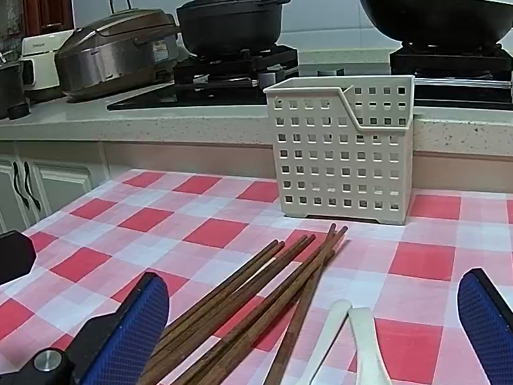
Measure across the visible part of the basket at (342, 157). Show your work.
Actual size ≈ 14.7 cm
Edges: (273, 150), (412, 150)
Size in the image = 412 - 273 = 139 px
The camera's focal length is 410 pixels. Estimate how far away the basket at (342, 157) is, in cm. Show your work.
Depth = focal length * actual size / size in the image = 410 * 14.7 / 139 = 43.4 cm
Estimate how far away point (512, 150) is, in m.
0.424
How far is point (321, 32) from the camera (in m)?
1.066
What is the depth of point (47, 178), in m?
0.820
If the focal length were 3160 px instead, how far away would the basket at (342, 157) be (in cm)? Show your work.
Depth = focal length * actual size / size in the image = 3160 * 14.7 / 139 = 334.2 cm
